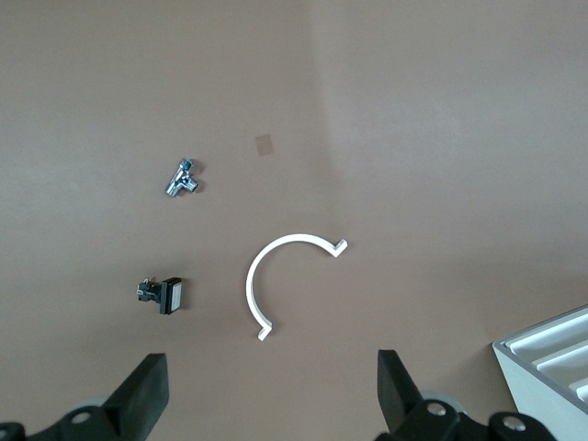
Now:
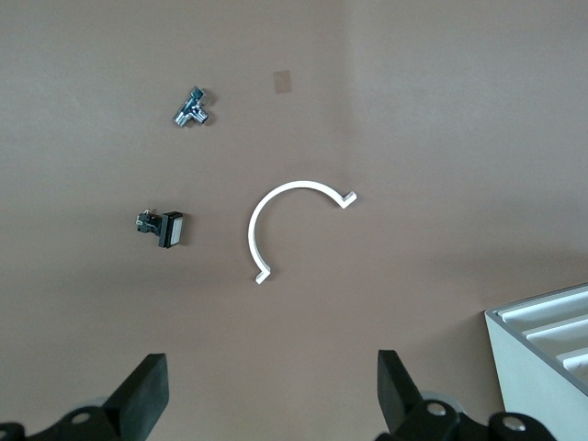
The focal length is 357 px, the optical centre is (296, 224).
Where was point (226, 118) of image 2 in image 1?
[215, 184]
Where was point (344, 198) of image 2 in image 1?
[335, 247]
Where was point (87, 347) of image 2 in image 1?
hidden
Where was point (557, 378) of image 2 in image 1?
[572, 408]
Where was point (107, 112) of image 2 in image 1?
[103, 191]
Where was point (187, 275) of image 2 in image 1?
[191, 338]
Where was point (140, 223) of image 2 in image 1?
[140, 293]
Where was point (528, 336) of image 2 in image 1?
[539, 366]
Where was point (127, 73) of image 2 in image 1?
[119, 153]
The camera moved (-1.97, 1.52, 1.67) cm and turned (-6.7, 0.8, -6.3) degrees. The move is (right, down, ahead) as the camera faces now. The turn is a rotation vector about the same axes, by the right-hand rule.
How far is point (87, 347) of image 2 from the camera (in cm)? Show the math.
In image 1: hidden, so can't triangulate
Estimated depth ≈ 58.1 cm
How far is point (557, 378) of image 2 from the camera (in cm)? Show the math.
In image 1: (572, 408)
Lens distortion: small
Without the rotation = (572, 408) rotated by (6.7, -0.8, 6.3) degrees = (531, 383)
Parallax in x = 531 - 557 = -26 px
Pixels from centre = 531 - 296 = 235 px
Depth = (focal length × move right - pixels from centre × move ahead) / parallax = (357 × (-1.97) - 235 × 1.67) / (-26) = (-703.29 - 392.45) / (-26) = -1095.74 / (-26) = 42.1 cm
